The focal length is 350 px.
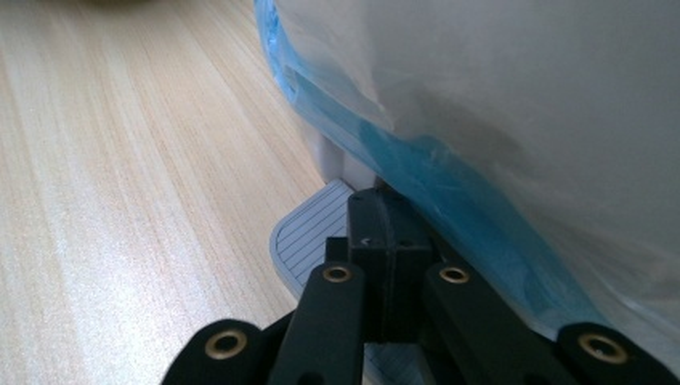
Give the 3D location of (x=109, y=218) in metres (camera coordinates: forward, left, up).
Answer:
(0.123, 0.081, -0.009)

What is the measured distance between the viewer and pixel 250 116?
154mm

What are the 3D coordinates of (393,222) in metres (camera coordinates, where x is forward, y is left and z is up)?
(0.082, -0.013, -0.007)

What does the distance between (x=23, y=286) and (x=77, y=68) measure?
0.350 feet

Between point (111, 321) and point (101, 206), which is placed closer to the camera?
point (111, 321)

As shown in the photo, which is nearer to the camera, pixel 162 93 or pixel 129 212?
pixel 129 212

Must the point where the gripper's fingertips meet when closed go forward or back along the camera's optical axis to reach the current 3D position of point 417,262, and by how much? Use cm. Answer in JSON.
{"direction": "back", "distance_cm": 4.0}

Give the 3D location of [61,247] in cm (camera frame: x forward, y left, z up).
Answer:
(11.6, 9.3, -1.9)

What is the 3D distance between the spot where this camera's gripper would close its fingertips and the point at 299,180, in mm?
37

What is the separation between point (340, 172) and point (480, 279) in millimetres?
68

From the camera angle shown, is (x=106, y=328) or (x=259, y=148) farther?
(x=259, y=148)

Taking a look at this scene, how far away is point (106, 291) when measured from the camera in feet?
0.359

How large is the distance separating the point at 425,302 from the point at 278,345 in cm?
2.9

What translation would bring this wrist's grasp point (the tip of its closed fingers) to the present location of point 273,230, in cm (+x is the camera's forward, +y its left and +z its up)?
(0.4, 3.1, -0.6)

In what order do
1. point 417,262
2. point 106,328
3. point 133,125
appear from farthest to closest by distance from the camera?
point 133,125 > point 106,328 > point 417,262

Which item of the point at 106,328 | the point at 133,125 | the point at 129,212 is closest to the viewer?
the point at 106,328

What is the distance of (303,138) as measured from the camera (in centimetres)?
14.8

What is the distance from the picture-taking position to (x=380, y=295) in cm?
7.4

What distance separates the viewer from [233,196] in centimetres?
13.1

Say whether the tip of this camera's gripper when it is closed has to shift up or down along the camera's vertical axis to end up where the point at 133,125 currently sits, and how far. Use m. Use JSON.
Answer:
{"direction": "up", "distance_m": 0.035}

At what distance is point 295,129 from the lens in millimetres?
151

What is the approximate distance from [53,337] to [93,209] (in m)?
0.043

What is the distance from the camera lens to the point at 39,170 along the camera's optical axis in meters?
0.132

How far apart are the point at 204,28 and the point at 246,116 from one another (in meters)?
0.071

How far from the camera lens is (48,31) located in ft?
0.579

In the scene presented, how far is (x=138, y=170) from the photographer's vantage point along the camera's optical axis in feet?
0.442

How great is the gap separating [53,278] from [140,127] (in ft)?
0.217
